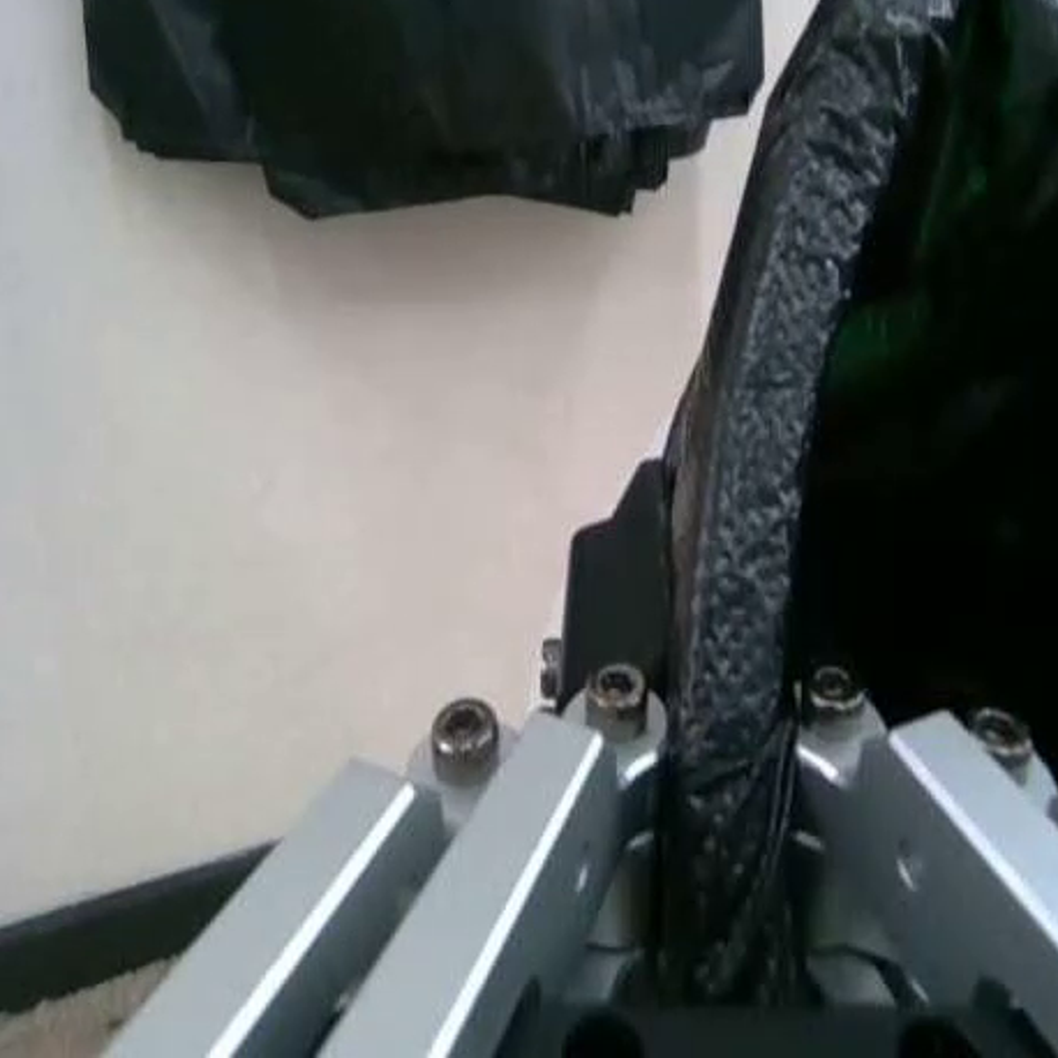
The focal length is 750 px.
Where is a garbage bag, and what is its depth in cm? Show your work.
Pixel: (389, 77)
Opposite edges: (91, 82), (758, 82)
Size in pixels = 758 − 91 = 667 px
Physical size ≈ 35.6 cm
Depth = focal length × physical size / size in pixels = 750 × 35.6 / 667 = 40.0 cm
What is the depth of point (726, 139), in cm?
53.8
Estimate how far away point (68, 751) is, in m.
0.455
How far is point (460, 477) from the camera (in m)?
0.521
